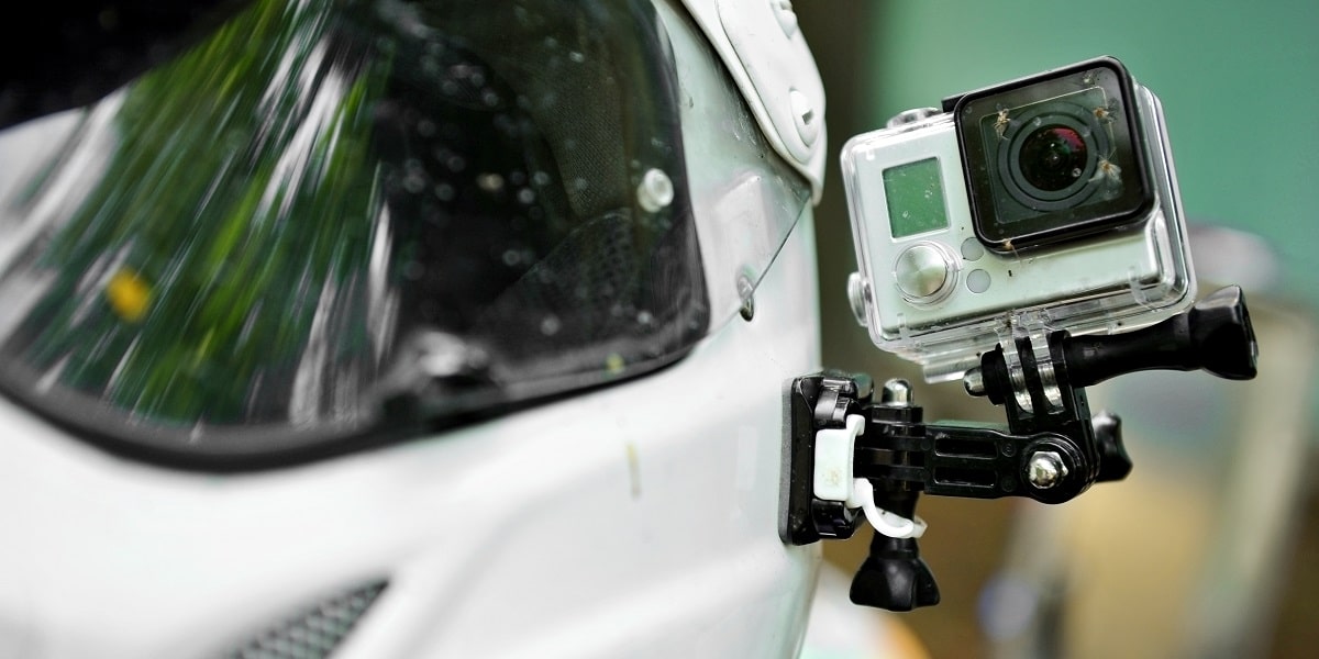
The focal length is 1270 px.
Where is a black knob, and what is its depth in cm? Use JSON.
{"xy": [1172, 344], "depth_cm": 24.5}
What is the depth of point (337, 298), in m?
0.209
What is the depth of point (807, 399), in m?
0.265
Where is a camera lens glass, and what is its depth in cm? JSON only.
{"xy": [1054, 156], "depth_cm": 24.5}
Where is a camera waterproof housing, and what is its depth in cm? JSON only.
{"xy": [1016, 216], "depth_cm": 24.8}
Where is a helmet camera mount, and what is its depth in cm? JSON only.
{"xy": [970, 456], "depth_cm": 25.8}
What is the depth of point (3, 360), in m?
0.199
